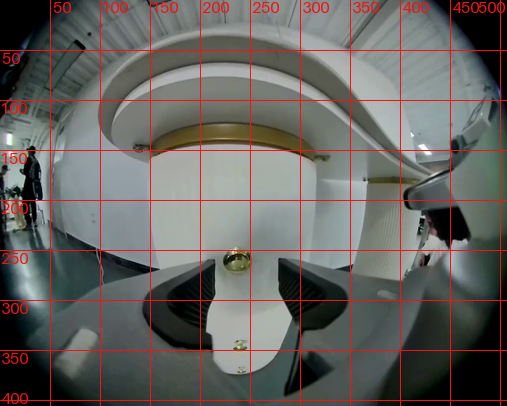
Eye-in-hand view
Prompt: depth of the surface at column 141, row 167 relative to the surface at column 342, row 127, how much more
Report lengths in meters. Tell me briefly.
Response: Estimated 0.501 metres.

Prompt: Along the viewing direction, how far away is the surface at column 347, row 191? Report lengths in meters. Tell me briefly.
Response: Close to 0.681 metres.

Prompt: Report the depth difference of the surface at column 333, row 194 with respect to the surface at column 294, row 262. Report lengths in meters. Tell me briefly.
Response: It's 0.590 metres deeper.

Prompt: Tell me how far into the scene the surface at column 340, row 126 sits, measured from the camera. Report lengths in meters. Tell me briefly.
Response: 0.102 metres from the camera.

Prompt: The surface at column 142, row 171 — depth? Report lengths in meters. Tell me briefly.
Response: Around 0.608 metres.

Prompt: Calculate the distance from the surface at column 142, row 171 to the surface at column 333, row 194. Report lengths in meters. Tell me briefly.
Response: Best guess: 1.232 metres.

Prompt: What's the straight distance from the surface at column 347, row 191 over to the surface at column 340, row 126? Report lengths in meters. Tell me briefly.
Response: They're about 0.803 metres apart.

